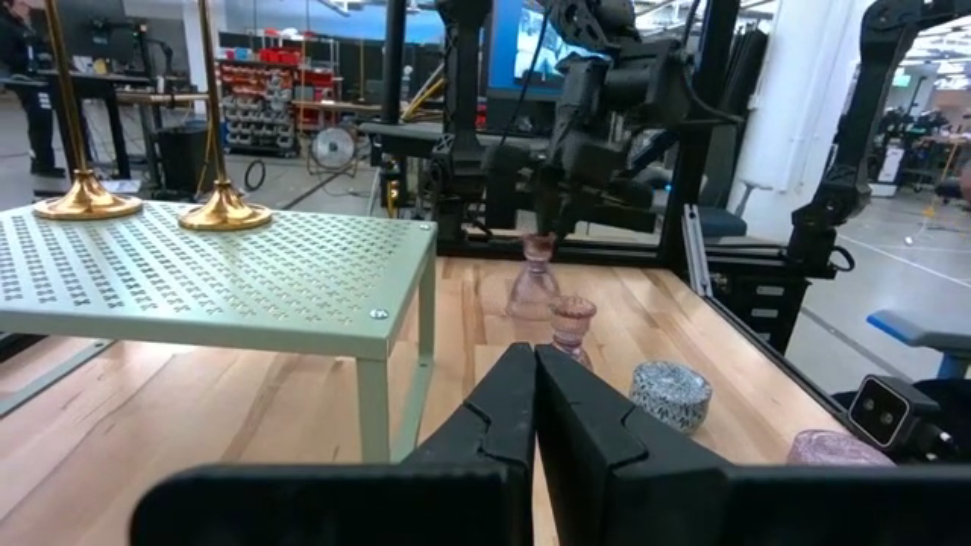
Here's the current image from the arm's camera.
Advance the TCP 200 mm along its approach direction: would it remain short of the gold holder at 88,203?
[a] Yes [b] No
[a] Yes
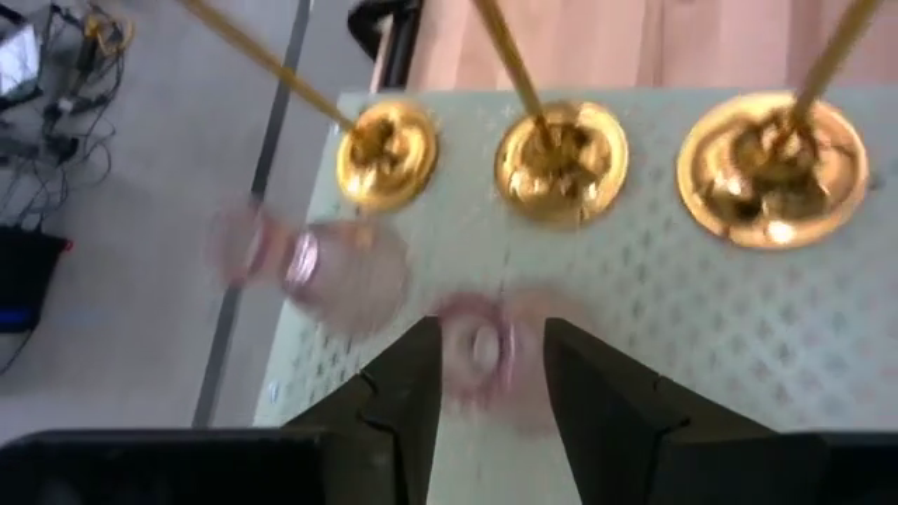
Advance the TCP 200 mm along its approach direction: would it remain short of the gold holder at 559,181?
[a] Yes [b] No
[b] No
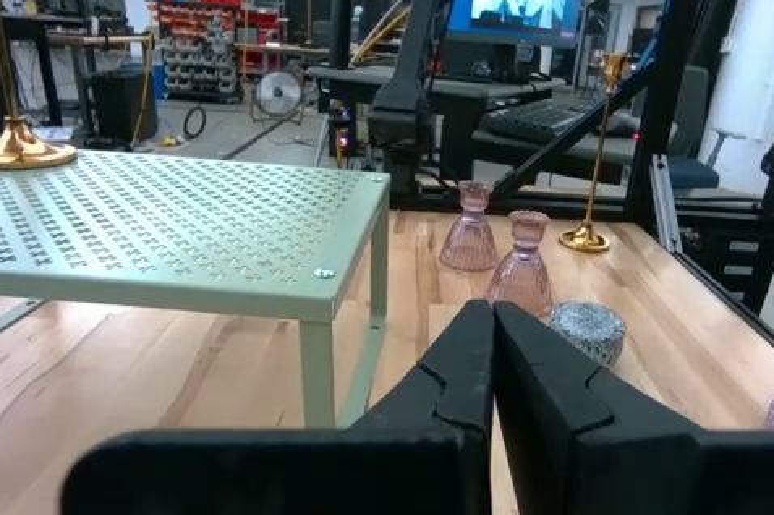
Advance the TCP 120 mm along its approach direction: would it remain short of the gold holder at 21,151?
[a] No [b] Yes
[b] Yes
